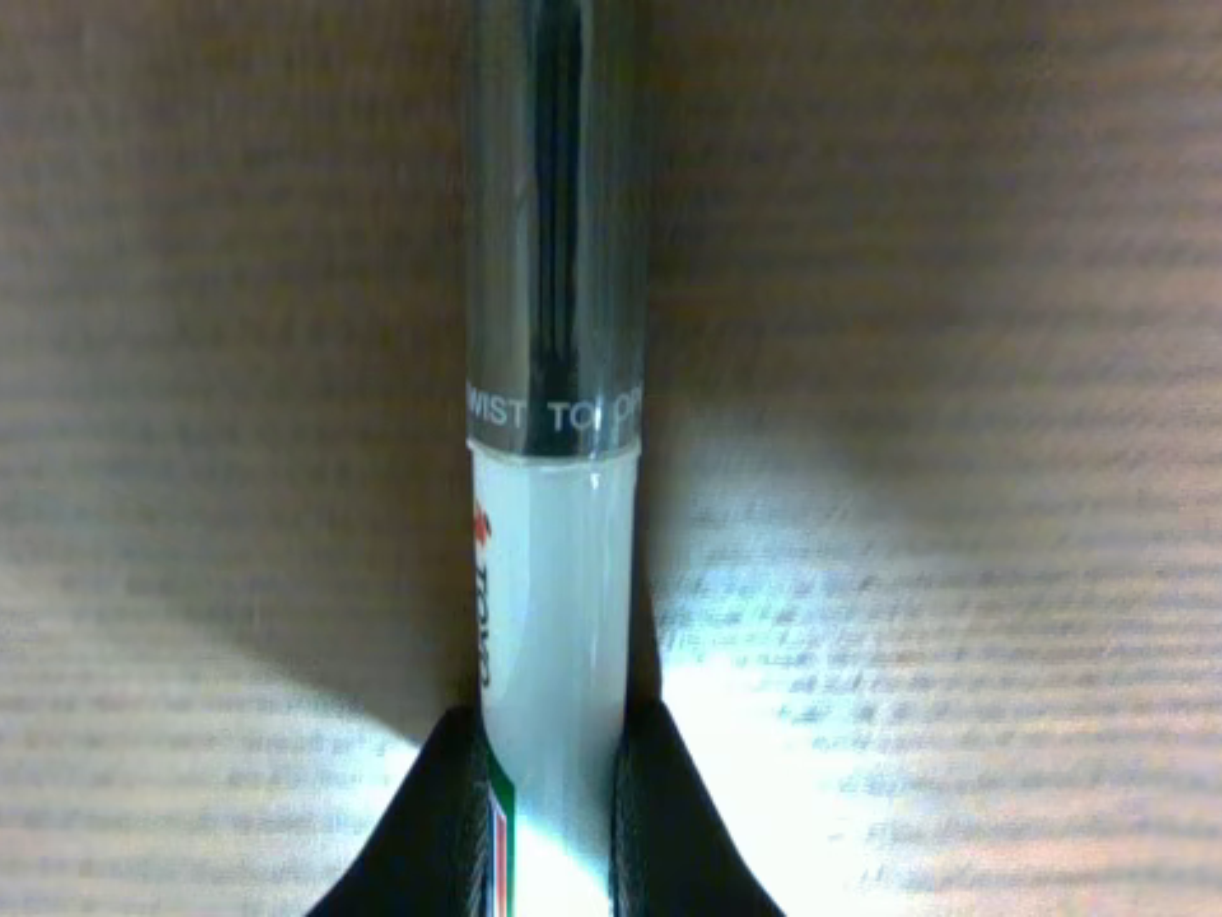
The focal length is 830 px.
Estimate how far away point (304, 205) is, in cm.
7.3
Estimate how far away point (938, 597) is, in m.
0.09
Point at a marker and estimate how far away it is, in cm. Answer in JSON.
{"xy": [558, 189], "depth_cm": 6.3}
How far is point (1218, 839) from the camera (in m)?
0.10
